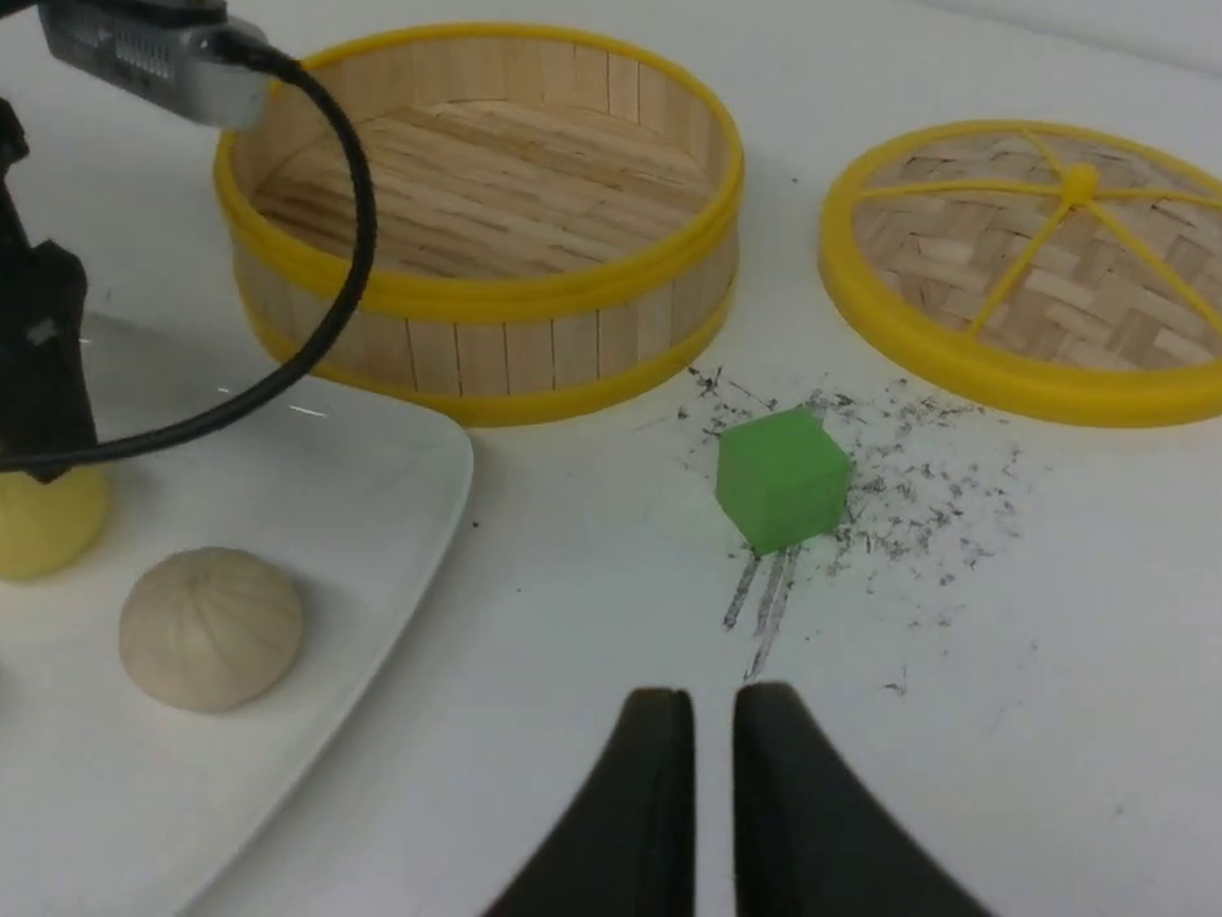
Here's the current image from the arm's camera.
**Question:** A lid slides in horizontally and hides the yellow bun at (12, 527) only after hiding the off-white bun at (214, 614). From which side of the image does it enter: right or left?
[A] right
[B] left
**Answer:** A

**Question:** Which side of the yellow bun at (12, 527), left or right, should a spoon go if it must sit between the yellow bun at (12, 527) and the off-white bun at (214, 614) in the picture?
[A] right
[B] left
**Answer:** A

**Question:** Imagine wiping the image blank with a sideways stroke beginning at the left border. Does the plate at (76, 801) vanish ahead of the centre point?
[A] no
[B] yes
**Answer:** B

